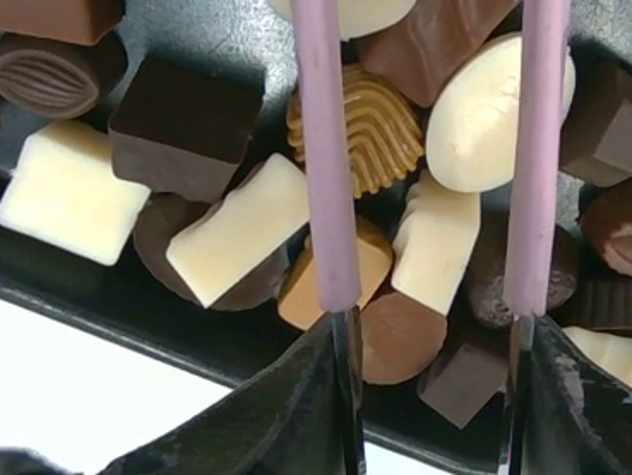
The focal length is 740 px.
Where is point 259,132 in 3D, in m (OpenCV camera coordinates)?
(-0.013, -0.025, 0.181)

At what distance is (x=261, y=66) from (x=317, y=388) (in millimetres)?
94

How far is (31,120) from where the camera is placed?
0.18m

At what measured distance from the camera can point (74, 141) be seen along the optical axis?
17.0 centimetres

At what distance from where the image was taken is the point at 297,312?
19.2cm

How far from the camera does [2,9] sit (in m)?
0.15

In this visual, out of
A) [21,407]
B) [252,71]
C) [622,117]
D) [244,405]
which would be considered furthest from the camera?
[21,407]

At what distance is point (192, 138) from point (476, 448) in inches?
4.97

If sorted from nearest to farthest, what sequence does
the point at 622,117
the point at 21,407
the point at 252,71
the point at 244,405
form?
the point at 244,405, the point at 622,117, the point at 252,71, the point at 21,407

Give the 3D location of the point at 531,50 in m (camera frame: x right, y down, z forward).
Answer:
(0.032, -0.028, 0.105)

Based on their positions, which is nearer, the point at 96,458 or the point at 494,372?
the point at 494,372

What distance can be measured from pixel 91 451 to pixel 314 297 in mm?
111

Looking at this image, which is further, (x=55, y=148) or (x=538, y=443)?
(x=55, y=148)

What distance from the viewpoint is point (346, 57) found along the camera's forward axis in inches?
6.48

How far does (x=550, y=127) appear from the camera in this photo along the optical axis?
0.11 meters

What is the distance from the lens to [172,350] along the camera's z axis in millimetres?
193

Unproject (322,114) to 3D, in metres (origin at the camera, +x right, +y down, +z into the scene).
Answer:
(0.001, -0.019, 0.116)

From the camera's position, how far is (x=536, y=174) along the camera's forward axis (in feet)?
0.36

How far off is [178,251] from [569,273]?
9.6 centimetres

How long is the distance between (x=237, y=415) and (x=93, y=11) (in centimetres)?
9.2

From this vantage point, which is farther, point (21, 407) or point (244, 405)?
point (21, 407)

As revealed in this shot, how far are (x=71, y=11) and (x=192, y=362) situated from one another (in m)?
0.09

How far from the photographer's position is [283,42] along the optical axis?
16.8 cm
